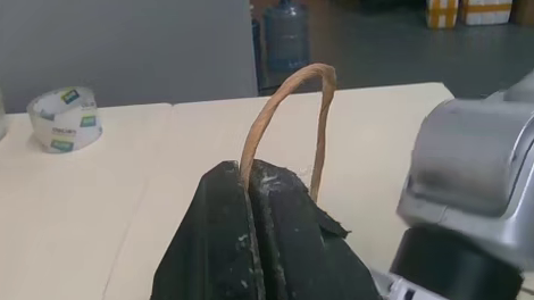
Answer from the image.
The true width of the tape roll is 84 mm.
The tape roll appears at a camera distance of 574 mm.
